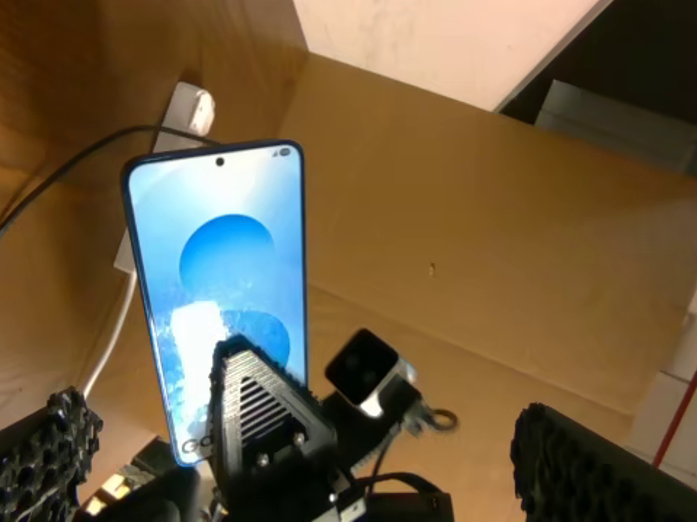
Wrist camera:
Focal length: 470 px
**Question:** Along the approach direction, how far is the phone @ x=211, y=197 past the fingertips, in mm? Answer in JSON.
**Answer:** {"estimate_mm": 110}

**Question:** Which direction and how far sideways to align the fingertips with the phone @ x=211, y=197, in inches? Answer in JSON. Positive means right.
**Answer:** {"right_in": -1.4}

